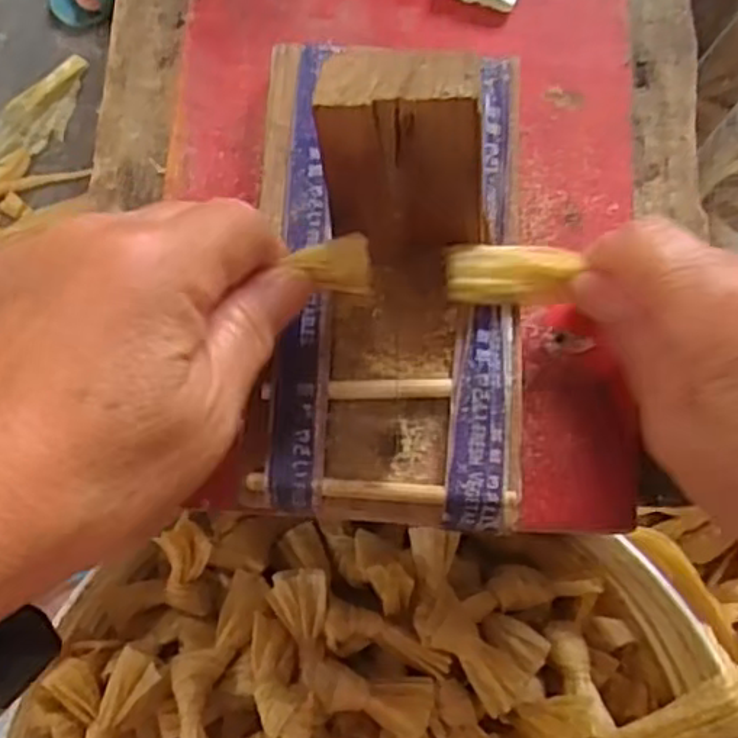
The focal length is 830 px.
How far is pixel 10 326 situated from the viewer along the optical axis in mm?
195

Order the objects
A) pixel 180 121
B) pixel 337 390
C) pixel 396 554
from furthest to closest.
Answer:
pixel 396 554
pixel 180 121
pixel 337 390

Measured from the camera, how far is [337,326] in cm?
26.5

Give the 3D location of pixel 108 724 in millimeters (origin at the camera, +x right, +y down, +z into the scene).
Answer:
(-100, 136, 319)

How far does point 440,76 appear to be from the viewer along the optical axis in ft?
0.680

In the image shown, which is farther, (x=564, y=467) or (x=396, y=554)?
(x=396, y=554)

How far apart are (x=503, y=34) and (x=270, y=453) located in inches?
7.16

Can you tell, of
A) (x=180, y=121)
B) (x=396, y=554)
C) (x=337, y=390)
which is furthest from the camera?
(x=396, y=554)

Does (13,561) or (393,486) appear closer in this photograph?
(13,561)

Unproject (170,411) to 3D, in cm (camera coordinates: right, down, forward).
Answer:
(-4.6, 1.0, 19.0)

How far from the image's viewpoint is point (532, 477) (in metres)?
0.273

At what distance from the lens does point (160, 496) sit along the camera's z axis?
0.635 ft

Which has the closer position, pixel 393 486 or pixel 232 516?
pixel 393 486

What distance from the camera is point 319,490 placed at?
251mm

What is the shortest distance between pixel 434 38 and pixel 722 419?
0.177 meters

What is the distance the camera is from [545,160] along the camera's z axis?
0.300m

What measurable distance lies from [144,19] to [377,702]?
0.918ft

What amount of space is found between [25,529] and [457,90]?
14.4 cm

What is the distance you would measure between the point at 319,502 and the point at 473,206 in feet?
0.331

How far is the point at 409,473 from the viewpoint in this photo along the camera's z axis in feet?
0.845

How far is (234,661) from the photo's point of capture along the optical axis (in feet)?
1.083

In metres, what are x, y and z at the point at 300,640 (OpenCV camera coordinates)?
(-0.027, 0.107, 0.329)

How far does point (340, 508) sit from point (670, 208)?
166mm
